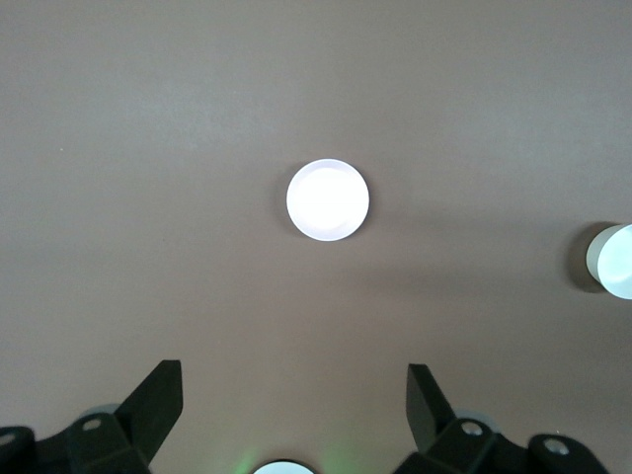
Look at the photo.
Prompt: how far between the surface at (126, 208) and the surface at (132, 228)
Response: 3.3 centimetres.

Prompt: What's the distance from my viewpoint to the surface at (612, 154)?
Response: 58.2 centimetres.

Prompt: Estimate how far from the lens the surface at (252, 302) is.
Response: 63.8 centimetres.

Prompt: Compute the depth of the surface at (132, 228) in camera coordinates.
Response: 61.7 centimetres.

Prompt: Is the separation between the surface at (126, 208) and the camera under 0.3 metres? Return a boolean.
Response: False

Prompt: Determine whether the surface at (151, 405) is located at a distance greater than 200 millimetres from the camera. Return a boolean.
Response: False

